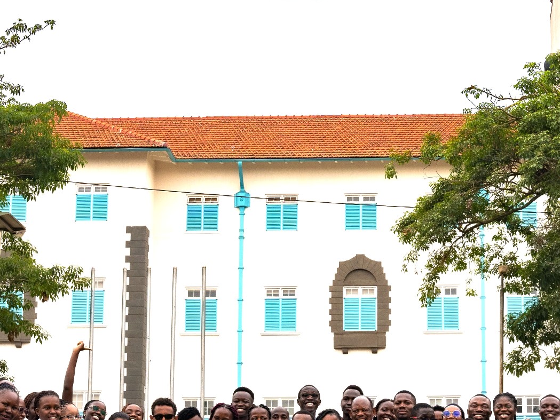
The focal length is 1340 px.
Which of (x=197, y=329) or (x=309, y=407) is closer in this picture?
(x=309, y=407)

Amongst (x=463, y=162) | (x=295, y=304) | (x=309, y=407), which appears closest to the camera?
(x=309, y=407)

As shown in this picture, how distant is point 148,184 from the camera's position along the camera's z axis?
42.8 metres

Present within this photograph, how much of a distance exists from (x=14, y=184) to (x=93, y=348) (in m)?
14.3

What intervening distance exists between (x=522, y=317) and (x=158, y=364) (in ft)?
60.4

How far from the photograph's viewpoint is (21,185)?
2673cm

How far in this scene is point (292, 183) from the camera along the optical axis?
4297 centimetres

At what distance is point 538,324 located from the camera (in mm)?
25458

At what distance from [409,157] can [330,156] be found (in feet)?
48.5

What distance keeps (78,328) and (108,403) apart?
96.0 inches

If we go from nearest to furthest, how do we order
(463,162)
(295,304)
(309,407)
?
(309,407)
(463,162)
(295,304)

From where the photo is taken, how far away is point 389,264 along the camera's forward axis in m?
41.6

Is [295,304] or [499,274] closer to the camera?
[499,274]

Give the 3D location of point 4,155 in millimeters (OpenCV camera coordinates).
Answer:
(-5185, -1024, 26102)

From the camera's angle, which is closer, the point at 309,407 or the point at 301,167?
the point at 309,407

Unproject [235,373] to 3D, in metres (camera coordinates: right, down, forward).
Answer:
(-1.37, 5.01, 41.41)

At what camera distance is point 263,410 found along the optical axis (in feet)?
44.7

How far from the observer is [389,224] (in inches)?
1653

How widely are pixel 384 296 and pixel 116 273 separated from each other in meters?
8.19

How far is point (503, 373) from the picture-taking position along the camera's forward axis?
120 feet

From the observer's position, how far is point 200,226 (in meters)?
42.9

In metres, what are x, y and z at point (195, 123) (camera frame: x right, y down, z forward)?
(-2.83, -2.94, 46.09)

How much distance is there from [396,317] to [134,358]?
8.06m
